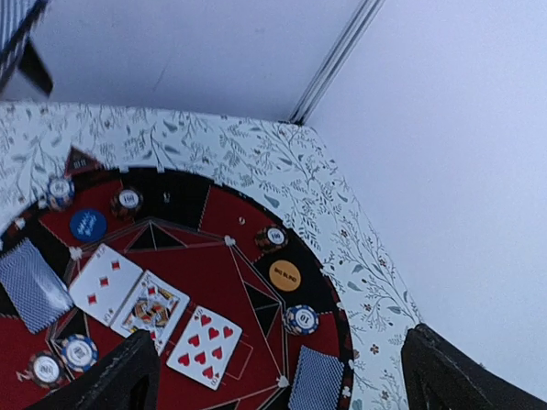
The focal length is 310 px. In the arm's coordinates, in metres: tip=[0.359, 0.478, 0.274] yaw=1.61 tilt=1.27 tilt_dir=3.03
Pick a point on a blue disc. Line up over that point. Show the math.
Blue disc: at (88, 226)
Where the gripper would land: (172, 402)
Error right in the picture ≈ -0.141 m
Error up in the picture ≈ 0.183 m
Picture right, in the arm's axes = (cos(yaw), sin(yaw)) = (cos(1.61), sin(1.61)) = (-0.039, 0.999)
Picture up, in the arm's axes = (-sin(yaw), cos(yaw)) = (-0.999, -0.039)
Move = error right × picture right + error up × picture up = -0.141 × (-0.039, 0.999) + 0.183 × (-0.999, -0.039) = (-0.177, -0.148) m
Goal = tip + move = (0.359, 0.478) + (-0.177, -0.148) = (0.182, 0.330) m
Length of the move = √((-0.177)² + (-0.148)²) = 0.231 m
Lined up already (within 0.02 m)? 0.231 ≥ 0.02, so no
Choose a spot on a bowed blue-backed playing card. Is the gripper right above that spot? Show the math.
Bowed blue-backed playing card: at (318, 372)
Where the gripper would land: (172, 402)
Error right in the picture ≈ 0.178 m
Error up in the picture ≈ 0.053 m
Picture right, in the arm's axes = (cos(yaw), sin(yaw)) = (cos(1.61), sin(1.61)) = (-0.039, 0.999)
Picture up, in the arm's axes = (-sin(yaw), cos(yaw)) = (-0.999, -0.039)
Move = error right × picture right + error up × picture up = 0.178 × (-0.039, 0.999) + 0.053 × (-0.999, -0.039) = (-0.060, 0.176) m
Goal = tip + move = (0.359, 0.478) + (-0.060, 0.176) = (0.299, 0.654) m
Length of the move = √((-0.060)² + 0.176²) = 0.186 m
Lined up (within 0.02 m)? 0.186 ≥ 0.02, so no
